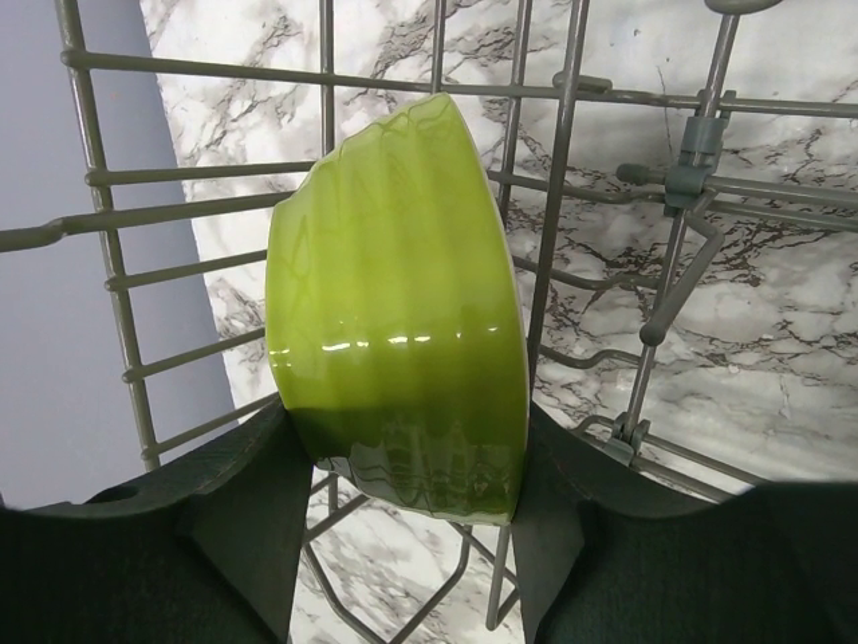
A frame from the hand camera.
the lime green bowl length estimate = 8.8 centimeters
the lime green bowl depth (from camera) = 9.7 centimeters
